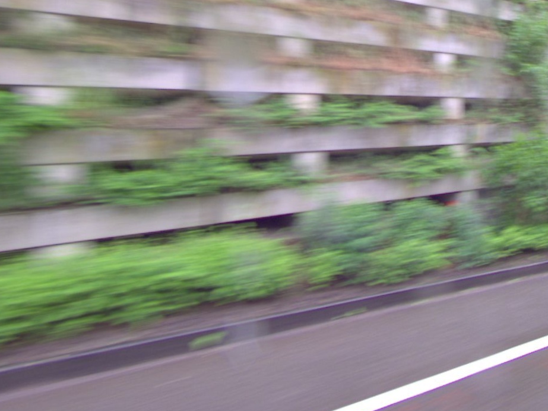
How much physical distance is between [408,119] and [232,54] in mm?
2279

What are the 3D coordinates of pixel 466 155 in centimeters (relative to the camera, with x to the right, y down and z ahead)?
(250, -61, 738)

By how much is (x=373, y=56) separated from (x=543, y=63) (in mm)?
3093

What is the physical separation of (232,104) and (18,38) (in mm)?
1800

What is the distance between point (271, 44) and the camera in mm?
6166

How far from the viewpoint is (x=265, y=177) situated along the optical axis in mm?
5590

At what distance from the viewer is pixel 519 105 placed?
808cm

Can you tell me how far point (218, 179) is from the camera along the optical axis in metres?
5.45

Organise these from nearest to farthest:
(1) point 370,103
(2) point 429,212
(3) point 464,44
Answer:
(1) point 370,103 < (2) point 429,212 < (3) point 464,44

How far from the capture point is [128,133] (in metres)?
5.15

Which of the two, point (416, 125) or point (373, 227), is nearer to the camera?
point (373, 227)

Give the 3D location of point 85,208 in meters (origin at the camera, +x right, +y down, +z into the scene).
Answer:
(-1.43, 0.01, 4.95)

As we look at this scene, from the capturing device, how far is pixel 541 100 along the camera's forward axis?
794 centimetres

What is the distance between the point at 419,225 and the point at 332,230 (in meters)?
1.15

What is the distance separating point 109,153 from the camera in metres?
5.17

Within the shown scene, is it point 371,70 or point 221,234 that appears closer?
point 221,234

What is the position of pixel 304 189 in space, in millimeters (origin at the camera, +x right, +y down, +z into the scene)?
(311, -157, 5891)

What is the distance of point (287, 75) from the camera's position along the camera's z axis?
606cm

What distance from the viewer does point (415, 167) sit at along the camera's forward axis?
6737 mm

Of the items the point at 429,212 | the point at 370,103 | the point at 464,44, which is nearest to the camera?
the point at 370,103

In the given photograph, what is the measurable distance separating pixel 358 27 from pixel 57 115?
3.40 meters

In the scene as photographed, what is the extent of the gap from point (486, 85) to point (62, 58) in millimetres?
5341

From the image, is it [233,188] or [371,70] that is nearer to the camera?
[233,188]
